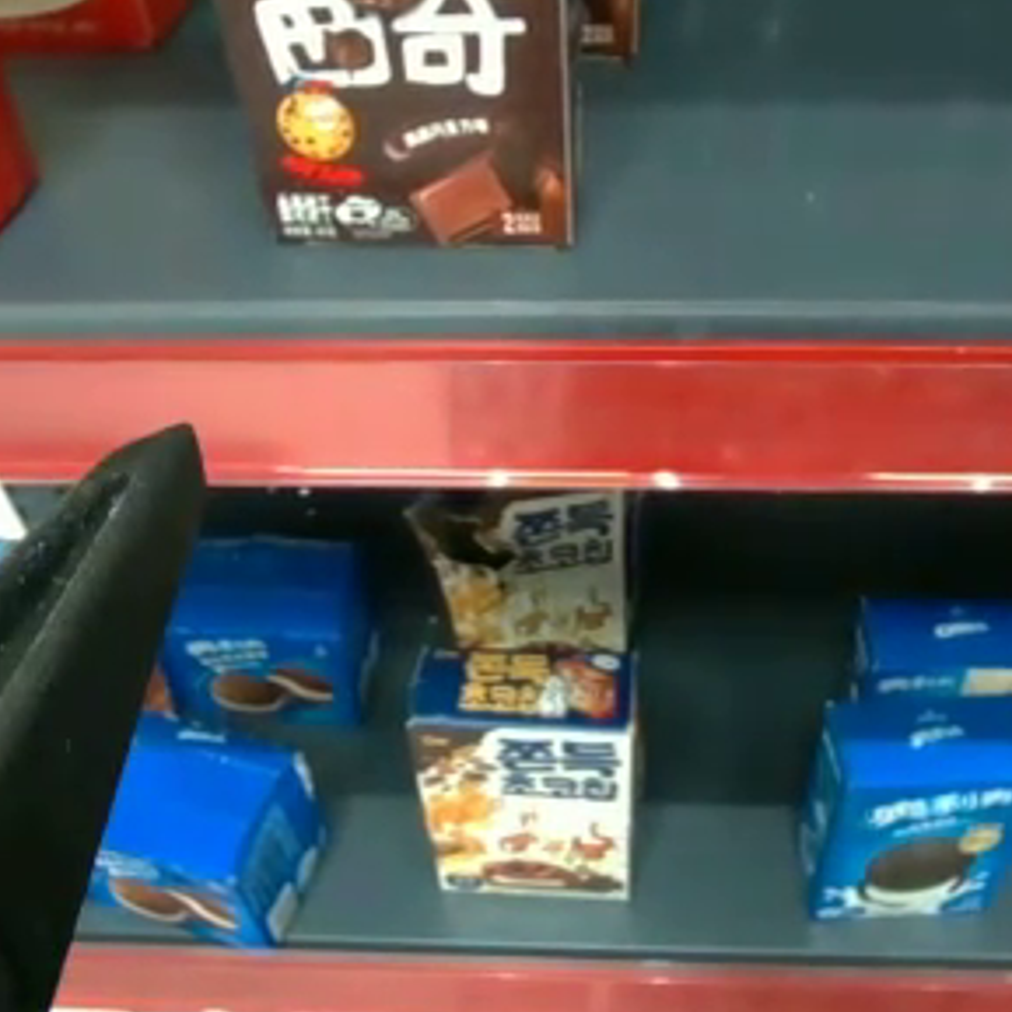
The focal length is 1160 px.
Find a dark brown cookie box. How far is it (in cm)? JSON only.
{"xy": [390, 71], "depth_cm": 30.0}
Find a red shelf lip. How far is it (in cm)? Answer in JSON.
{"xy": [558, 407], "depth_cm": 31.5}
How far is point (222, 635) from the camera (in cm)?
69.4
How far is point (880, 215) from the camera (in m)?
0.347
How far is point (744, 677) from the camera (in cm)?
76.1
